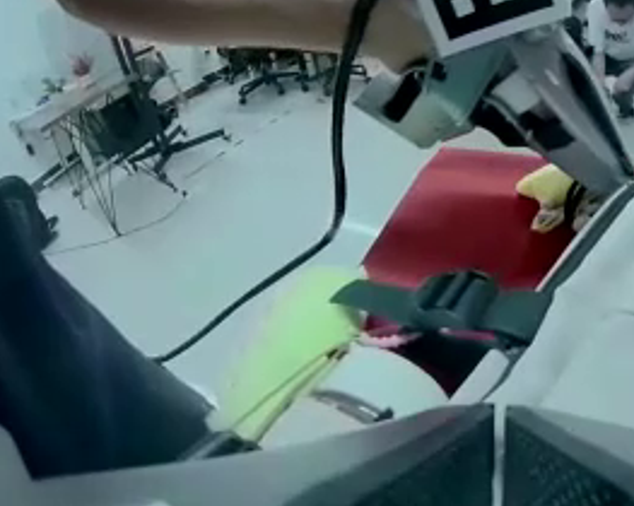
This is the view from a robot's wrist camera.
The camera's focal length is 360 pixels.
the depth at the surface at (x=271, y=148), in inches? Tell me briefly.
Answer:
Measured from the camera, the surface at (x=271, y=148) is 101.0 in away.
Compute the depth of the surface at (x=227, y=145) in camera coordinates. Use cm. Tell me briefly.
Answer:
Looking through the camera, the surface at (x=227, y=145) is about 282.1 cm away.
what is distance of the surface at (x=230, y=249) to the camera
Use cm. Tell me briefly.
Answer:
Looking through the camera, the surface at (x=230, y=249) is about 182.5 cm away.
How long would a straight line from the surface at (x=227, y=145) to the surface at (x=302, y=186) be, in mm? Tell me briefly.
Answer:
From the surface at (x=227, y=145) to the surface at (x=302, y=186) it is 1061 mm.
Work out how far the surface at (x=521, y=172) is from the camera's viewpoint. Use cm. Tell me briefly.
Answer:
From the lens, the surface at (x=521, y=172) is about 30.9 cm away.
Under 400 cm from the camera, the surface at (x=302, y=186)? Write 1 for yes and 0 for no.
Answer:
1
